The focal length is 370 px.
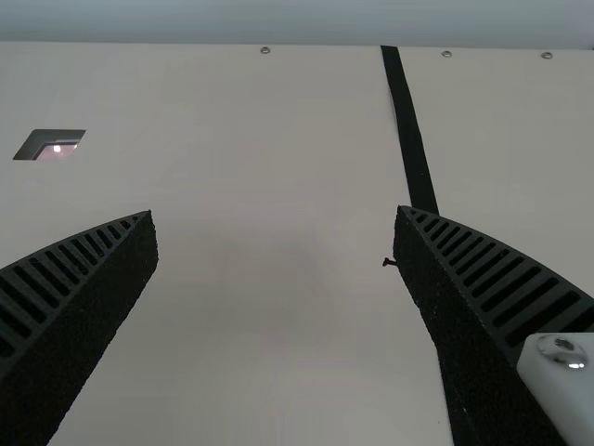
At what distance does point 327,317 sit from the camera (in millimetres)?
283

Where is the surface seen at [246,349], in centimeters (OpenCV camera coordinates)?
(-3.8, 9.4, 26.9)

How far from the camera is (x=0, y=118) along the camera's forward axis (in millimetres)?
435

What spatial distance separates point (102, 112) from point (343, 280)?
0.358 metres

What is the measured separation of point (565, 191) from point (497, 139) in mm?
89

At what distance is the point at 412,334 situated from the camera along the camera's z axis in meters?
0.274

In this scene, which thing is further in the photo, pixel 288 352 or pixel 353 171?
pixel 353 171

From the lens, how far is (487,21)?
0.535 m

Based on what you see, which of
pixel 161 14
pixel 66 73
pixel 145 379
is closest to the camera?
pixel 145 379

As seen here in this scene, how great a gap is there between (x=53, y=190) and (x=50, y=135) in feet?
0.310

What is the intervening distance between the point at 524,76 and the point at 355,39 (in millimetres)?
246

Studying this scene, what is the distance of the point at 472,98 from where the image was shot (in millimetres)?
450

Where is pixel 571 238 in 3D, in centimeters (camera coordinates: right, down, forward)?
(24.7, 1.4, 32.5)

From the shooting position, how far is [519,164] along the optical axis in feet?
1.249

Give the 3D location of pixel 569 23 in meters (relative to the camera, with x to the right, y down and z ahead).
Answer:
(0.399, -0.292, 0.531)

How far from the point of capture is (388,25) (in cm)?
54.5

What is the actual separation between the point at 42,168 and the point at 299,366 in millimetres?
341

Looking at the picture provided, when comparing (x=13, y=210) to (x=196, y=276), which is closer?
(x=196, y=276)

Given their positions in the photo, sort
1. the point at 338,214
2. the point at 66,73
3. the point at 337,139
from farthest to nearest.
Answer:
1. the point at 66,73
2. the point at 337,139
3. the point at 338,214

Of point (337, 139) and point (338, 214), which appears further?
point (337, 139)

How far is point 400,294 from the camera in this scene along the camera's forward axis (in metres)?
0.294

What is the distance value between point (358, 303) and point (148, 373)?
0.165m

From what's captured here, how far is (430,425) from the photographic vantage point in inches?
9.35
